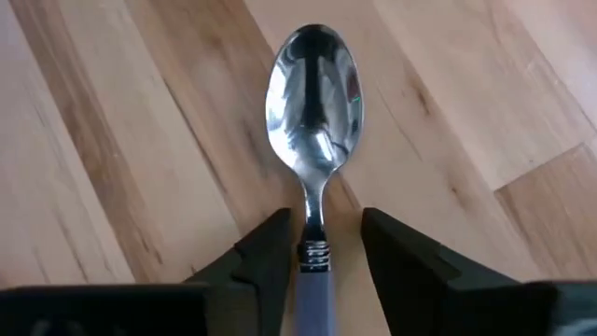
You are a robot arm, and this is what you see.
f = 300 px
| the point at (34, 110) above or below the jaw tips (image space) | Above |
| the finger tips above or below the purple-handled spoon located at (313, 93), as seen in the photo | Below |
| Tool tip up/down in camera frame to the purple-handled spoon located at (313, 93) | Up |
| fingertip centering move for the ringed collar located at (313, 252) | Left: 0.7 cm; down: 0.5 cm |
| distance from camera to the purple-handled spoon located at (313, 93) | 10.0 cm |
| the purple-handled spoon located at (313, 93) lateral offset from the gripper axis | Left: 0.7 cm |
